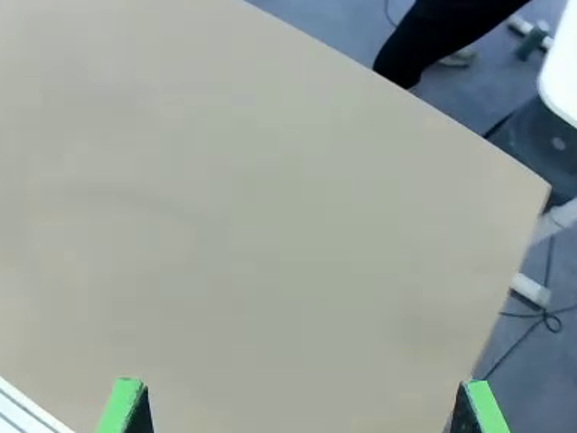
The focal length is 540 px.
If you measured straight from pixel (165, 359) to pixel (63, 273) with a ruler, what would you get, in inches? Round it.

6 inches

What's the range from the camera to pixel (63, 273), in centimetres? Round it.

60 centimetres

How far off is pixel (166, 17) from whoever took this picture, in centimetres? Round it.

73 centimetres

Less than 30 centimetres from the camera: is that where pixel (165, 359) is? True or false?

False

